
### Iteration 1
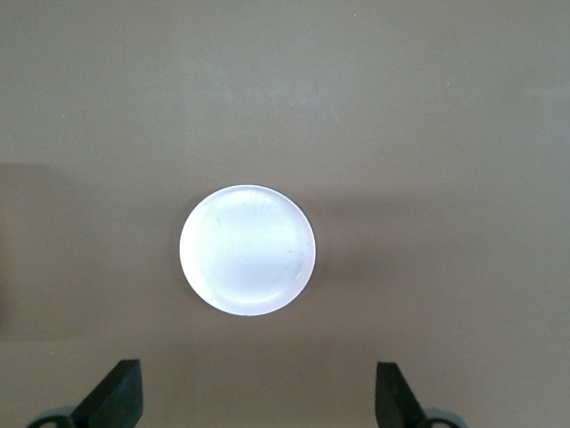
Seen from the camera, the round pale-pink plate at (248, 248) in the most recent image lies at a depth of 56 cm.

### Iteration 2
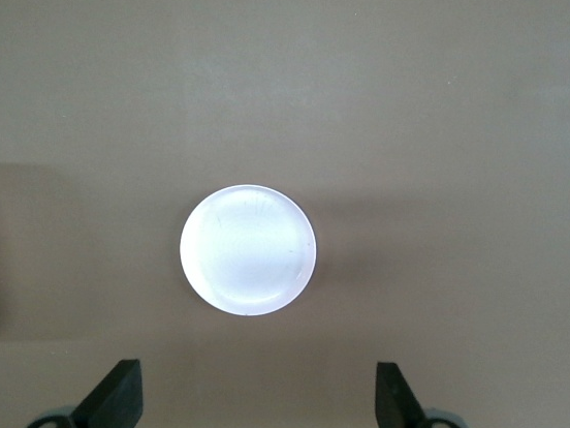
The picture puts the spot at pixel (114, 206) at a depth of 55 cm.
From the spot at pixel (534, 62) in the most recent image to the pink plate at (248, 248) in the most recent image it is 45 cm.

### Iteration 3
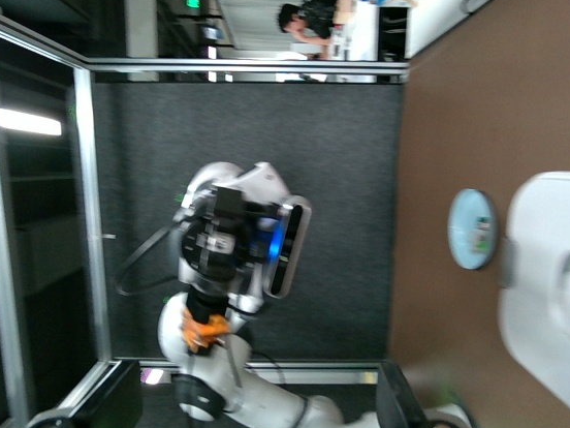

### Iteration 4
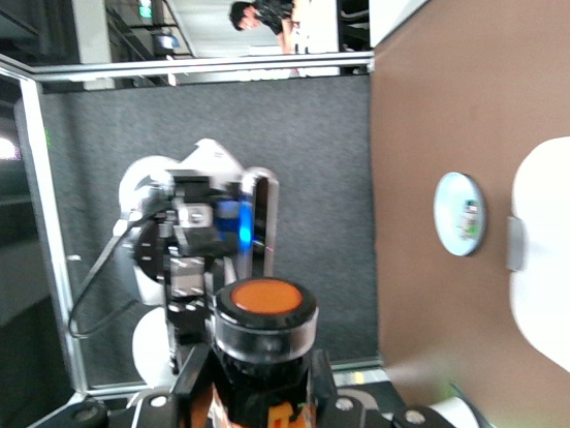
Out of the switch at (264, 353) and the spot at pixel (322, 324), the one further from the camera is the spot at pixel (322, 324).
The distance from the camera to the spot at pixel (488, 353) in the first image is 59 cm.
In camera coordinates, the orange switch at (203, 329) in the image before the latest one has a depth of 55 cm.
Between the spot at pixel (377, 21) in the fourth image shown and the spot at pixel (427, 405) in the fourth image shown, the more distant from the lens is the spot at pixel (377, 21) in the fourth image shown.
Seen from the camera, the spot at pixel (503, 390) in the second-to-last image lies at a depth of 78 cm.
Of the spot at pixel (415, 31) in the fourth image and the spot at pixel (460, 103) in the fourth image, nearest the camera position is the spot at pixel (460, 103) in the fourth image.
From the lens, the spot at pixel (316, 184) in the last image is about 154 cm away.
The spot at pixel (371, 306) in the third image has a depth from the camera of 164 cm.
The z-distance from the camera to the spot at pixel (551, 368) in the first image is 60 cm.
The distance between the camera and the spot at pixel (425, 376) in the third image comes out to 121 cm.
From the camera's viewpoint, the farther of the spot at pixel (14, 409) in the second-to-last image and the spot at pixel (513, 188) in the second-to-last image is the spot at pixel (14, 409) in the second-to-last image.
